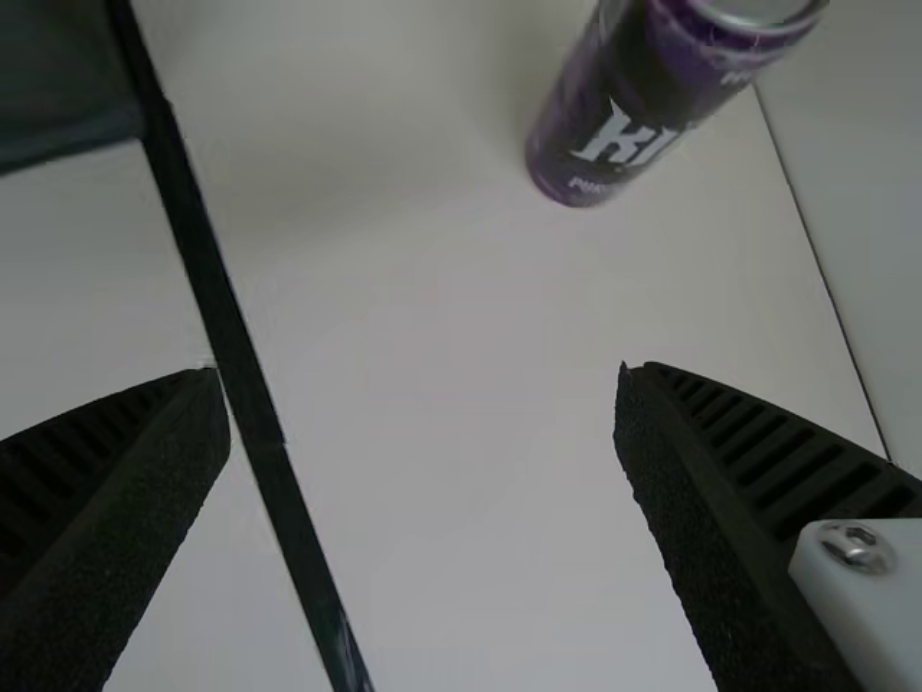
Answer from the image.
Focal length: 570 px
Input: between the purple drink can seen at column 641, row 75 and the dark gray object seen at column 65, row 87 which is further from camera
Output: The dark gray object
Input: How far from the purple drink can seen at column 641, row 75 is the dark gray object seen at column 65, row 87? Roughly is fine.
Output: 237 millimetres
